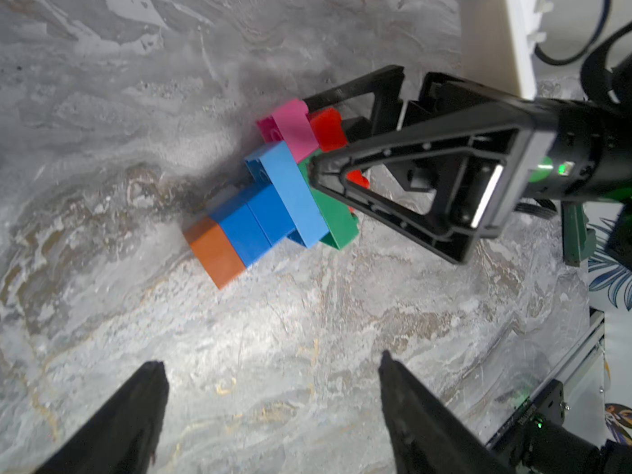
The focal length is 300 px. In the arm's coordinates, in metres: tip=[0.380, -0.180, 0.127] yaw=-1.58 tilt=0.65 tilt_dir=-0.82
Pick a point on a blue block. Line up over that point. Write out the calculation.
Blue block: pixel (269, 196)
Going straight down, the gripper lands at: (190, 287)
Error right in the picture ≈ 0.042 m
Error up in the picture ≈ 0.054 m
Picture right, in the arm's axes = (cos(yaw), sin(yaw)) = (cos(-1.58), sin(-1.58)) = (-0.009, -1.000)
Picture up, in the arm's axes = (-sin(yaw), cos(yaw)) = (1.000, -0.009)
Move = error right × picture right + error up × picture up = 0.042 × (-0.009, -1.000) + 0.054 × (1.000, -0.009) = (0.054, -0.042) m
Goal = tip + move = (0.380, -0.180) + (0.054, -0.042) = (0.434, -0.222) m
Distance to move = √(0.054² + (-0.042)²) = 0.068 m
Lined up to begin with (within 0.02 m)? 0.068 ≥ 0.02, so no
